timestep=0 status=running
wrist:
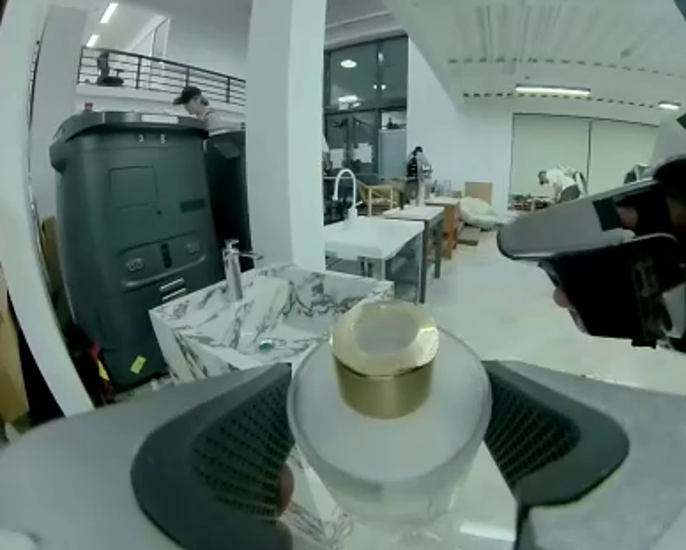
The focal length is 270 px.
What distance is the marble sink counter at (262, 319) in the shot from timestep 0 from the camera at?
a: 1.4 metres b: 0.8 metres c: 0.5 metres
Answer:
b
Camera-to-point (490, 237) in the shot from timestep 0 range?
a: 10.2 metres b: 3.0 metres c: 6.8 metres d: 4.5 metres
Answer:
d
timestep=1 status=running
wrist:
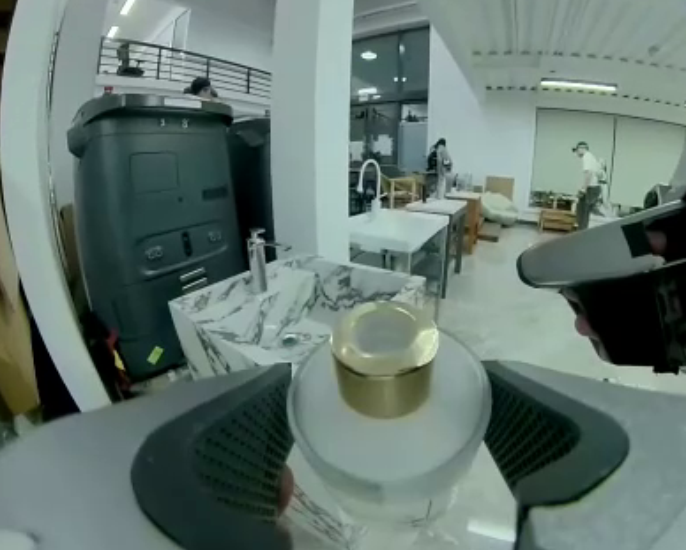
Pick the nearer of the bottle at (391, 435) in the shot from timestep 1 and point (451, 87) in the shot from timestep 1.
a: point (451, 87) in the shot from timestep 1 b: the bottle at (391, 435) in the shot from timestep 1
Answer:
b
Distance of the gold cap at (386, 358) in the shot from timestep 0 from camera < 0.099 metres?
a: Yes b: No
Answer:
a
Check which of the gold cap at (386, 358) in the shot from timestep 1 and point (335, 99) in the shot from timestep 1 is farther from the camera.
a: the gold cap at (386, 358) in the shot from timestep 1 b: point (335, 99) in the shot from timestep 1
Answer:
b
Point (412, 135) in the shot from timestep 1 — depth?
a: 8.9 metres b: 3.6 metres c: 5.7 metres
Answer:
c
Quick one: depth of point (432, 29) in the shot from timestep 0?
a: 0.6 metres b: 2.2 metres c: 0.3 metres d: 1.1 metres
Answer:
b
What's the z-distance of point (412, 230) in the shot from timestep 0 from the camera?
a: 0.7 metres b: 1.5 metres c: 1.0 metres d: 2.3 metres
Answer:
b
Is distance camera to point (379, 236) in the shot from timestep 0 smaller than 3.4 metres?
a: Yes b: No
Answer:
a
